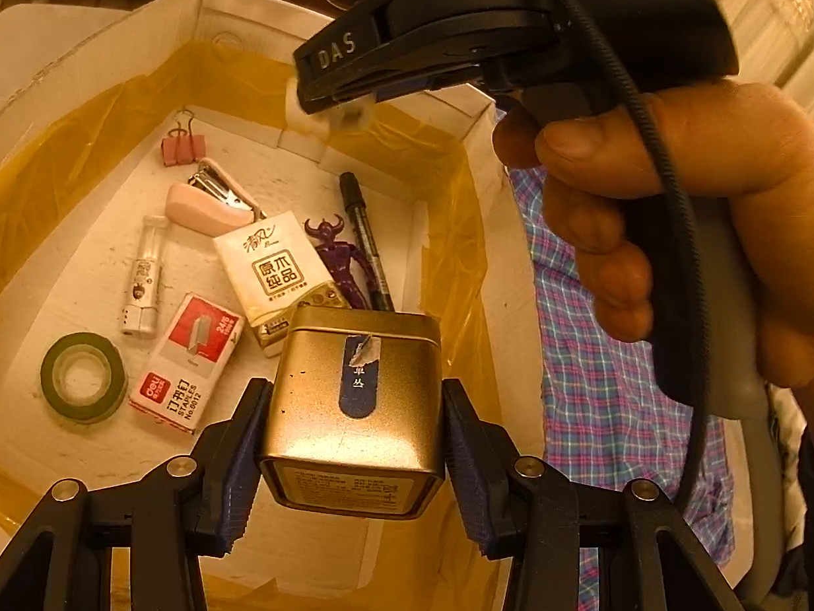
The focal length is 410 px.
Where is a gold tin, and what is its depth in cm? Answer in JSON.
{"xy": [352, 443], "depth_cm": 9.1}
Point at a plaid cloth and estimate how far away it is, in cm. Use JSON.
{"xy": [612, 428], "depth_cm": 29.3}
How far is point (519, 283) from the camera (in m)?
0.169
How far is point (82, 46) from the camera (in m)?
0.133
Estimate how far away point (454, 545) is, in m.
0.127
